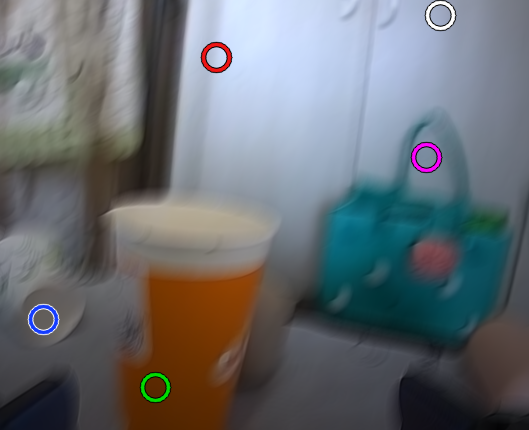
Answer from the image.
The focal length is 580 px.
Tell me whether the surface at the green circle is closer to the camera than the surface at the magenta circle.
yep
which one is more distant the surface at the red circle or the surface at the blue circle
The surface at the red circle is further.
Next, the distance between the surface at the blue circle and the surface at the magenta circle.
Looks like 844 millimetres.
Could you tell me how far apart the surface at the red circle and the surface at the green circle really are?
They're about 917 millimetres apart.
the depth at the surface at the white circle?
Looks like 1050 millimetres.
